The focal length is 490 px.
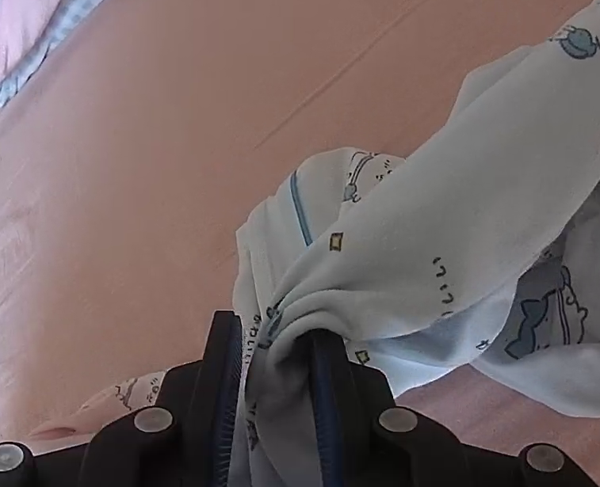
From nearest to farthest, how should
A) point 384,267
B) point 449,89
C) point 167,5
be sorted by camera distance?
point 384,267 → point 449,89 → point 167,5

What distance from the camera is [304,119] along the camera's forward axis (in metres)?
0.294

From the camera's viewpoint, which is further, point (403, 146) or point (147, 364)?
point (147, 364)

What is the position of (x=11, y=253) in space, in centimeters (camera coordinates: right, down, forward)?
(-33.5, 1.8, 49.3)

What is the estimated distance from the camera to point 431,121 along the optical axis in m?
0.239

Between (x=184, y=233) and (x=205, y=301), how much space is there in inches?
2.30

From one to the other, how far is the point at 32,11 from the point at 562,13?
70.7 cm

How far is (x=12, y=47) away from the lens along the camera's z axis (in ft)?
2.023

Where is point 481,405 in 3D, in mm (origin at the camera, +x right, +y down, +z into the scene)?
(72, 65, 174)

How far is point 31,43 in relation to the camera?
640 mm

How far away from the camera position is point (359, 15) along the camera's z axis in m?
0.302

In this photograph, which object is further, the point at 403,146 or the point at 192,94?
the point at 192,94

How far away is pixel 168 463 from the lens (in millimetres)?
70

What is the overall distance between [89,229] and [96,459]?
1.226 feet

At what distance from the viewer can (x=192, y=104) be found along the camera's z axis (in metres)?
0.378

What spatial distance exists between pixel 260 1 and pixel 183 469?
398mm

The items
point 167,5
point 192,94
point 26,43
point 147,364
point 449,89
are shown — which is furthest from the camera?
point 26,43

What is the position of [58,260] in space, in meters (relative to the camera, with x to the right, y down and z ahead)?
(-0.226, 0.020, 0.414)

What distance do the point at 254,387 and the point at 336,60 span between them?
0.245 meters

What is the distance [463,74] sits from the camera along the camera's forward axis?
0.237 metres

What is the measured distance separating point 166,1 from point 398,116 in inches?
15.66

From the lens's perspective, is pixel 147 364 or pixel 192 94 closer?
pixel 147 364

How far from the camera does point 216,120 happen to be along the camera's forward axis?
34.8cm
